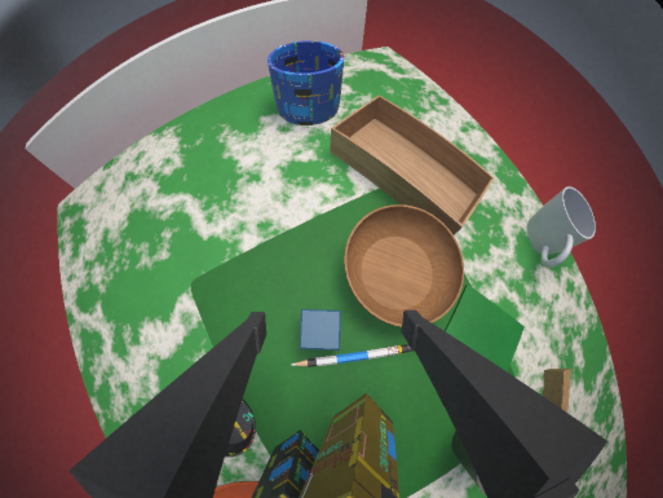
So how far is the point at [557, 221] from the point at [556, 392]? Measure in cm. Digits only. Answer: 21.2
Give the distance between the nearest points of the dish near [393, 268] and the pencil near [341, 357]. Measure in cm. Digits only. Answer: 2.5
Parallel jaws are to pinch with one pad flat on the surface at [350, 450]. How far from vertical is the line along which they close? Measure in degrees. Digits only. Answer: 90
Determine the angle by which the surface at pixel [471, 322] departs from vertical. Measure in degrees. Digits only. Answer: 90
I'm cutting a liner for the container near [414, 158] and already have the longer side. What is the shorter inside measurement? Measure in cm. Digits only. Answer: 9.3
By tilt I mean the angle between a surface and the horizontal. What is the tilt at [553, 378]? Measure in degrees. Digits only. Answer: 90
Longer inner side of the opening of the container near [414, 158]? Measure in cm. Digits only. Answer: 18.0
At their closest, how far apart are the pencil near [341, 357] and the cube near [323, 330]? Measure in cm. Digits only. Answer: 0.6
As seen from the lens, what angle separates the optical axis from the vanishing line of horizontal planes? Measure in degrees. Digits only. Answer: 70
